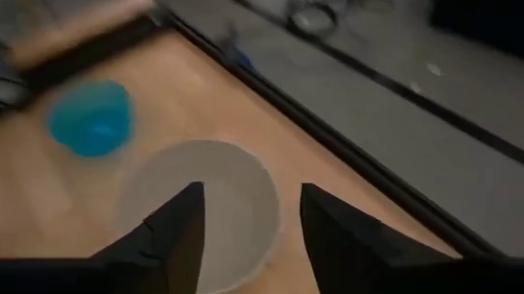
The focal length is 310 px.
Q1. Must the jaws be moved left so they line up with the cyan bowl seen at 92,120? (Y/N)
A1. Y

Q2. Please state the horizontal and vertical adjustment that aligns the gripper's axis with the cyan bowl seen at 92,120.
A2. left 18.5 centimetres; down 6.4 centimetres

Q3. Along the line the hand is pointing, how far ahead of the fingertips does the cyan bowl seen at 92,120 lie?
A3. about 31.5 centimetres

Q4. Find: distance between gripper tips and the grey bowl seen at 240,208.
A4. about 26.4 centimetres

